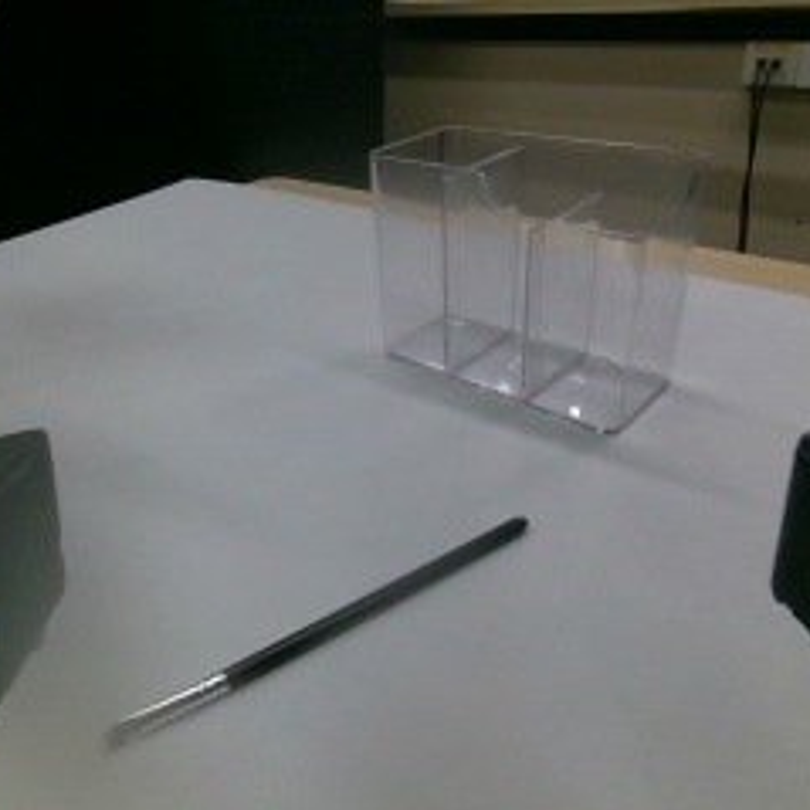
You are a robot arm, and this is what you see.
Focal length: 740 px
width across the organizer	5.1 inches.
